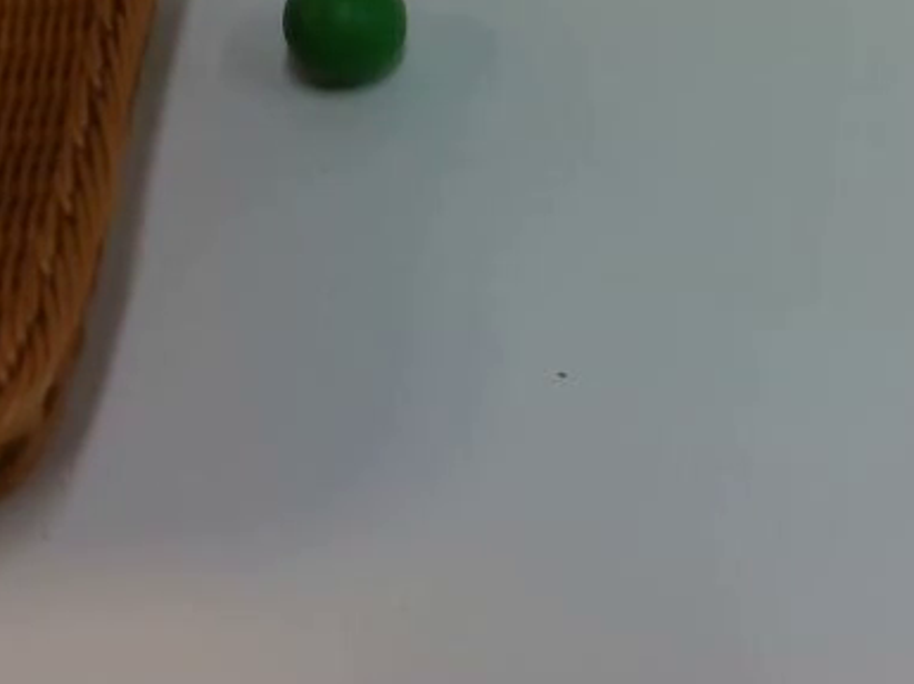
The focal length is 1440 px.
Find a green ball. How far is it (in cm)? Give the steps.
Location: (347, 15)
Edges: (283, 24), (404, 24)
Size in pixels = 404 − 283 = 121 px
True size ≈ 4.3 cm
Depth = focal length × true size ÷ size in pixels = 1440 × 4.3 ÷ 121 = 51.2 cm
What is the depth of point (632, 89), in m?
0.541
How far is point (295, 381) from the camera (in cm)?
45.8
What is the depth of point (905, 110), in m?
0.532
